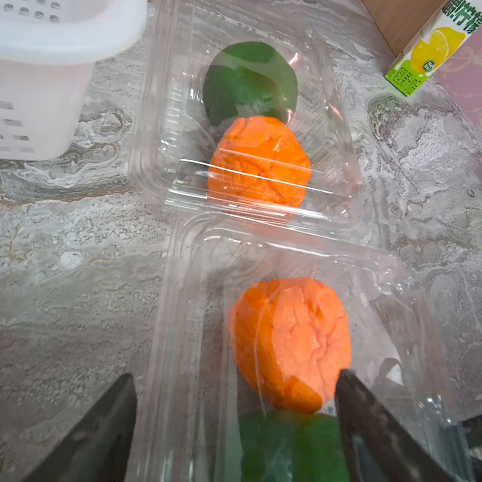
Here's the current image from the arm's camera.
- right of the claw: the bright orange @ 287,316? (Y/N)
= Y
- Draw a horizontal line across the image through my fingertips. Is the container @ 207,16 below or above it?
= above
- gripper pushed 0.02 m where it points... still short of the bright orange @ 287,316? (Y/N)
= Y
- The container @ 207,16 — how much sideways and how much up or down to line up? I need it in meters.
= left by 0.032, up by 0.133
